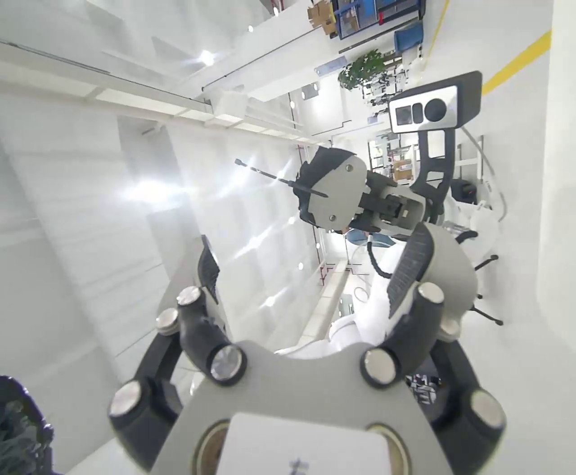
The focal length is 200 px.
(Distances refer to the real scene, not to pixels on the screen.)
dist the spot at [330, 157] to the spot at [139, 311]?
About 16 feet.
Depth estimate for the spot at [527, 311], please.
About 5 feet.
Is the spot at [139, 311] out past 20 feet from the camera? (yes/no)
No.
